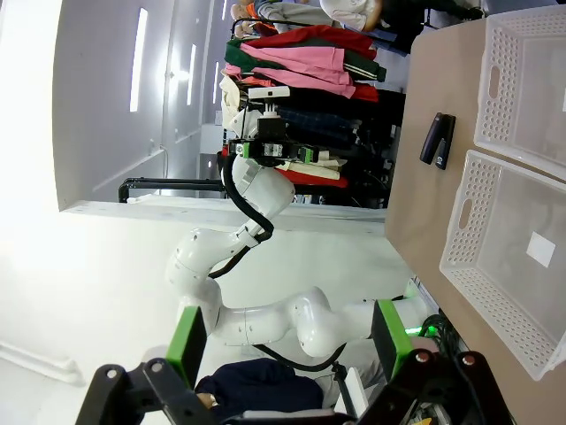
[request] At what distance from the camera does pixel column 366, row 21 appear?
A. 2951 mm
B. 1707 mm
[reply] B
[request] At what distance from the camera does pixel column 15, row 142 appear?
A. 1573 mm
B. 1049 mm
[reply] A
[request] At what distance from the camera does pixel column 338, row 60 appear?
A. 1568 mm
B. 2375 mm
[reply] A
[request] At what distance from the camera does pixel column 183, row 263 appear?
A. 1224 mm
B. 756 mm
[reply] B
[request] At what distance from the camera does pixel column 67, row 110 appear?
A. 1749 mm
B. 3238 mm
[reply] A
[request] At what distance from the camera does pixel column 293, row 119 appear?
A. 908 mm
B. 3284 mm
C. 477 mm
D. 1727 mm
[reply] D
